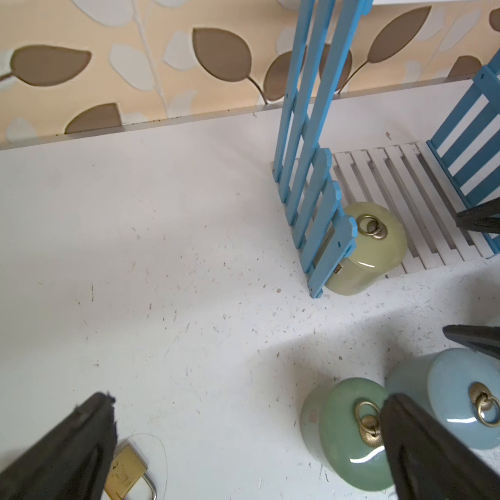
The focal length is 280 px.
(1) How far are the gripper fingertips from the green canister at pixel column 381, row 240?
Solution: Roughly 24.0 cm.
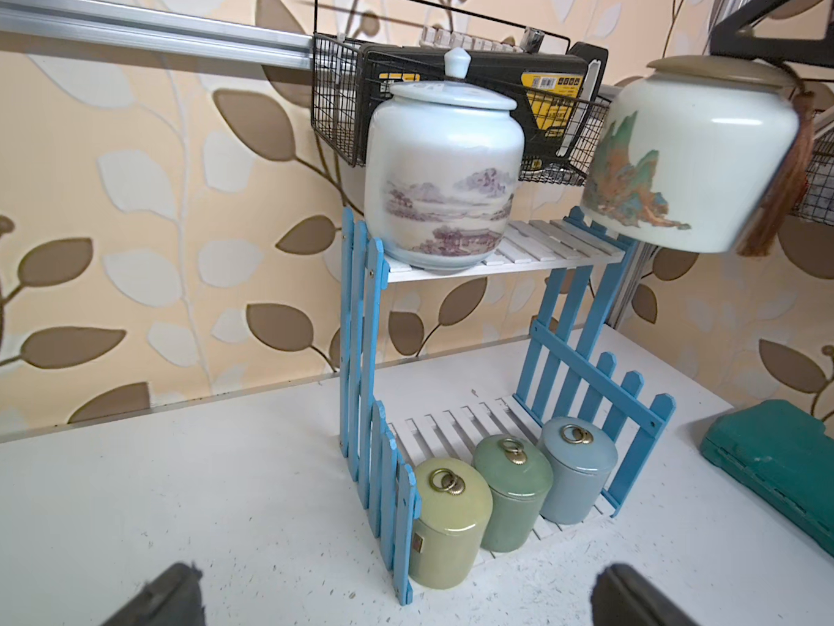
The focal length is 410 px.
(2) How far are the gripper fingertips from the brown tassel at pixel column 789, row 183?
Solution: Roughly 36.1 cm.
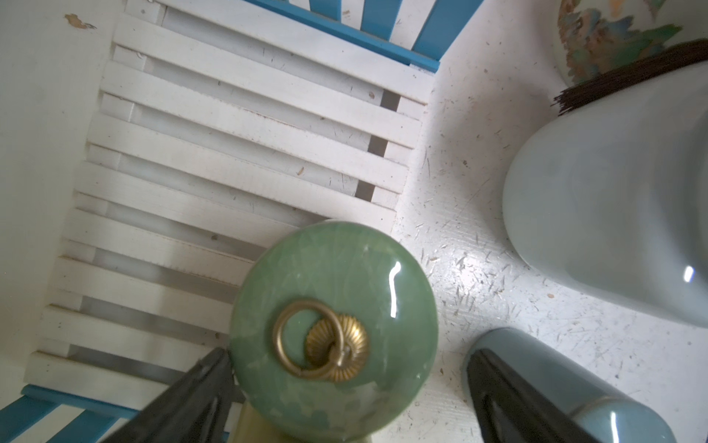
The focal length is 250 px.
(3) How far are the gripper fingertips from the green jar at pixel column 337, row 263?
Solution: Roughly 3.8 cm.
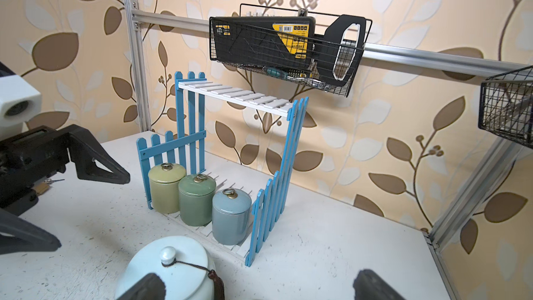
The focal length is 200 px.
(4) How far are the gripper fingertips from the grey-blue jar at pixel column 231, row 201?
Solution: Roughly 30.1 cm.
